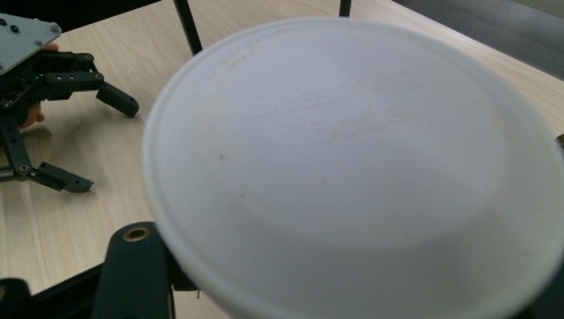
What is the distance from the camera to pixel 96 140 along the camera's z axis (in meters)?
0.297

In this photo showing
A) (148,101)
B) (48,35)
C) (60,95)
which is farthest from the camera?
(148,101)

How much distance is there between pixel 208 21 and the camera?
0.416m

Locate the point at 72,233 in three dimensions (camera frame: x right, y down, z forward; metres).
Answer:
(-0.171, 0.061, 0.235)

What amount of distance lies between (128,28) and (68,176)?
28.5cm

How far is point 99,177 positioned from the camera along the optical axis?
269 millimetres

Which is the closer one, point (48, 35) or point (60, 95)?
point (48, 35)

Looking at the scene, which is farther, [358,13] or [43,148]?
[358,13]

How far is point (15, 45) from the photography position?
0.637ft

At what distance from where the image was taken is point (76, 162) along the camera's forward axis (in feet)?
0.916

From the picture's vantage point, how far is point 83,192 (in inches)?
9.98

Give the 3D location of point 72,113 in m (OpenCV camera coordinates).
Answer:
(-0.234, -0.051, 0.322)

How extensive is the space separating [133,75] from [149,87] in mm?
35

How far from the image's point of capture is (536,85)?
1.004 feet

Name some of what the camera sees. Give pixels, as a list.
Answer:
- white lid [359,165]

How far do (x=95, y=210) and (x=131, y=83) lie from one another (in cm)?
17.7

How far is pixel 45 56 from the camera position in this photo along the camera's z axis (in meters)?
0.250

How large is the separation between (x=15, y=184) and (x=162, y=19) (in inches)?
11.76
